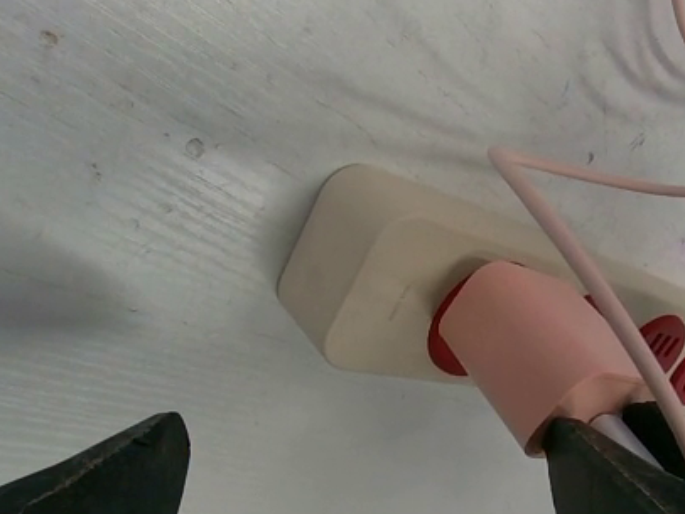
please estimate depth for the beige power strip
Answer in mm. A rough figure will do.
154 mm.
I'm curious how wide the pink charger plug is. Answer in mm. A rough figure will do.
46 mm.
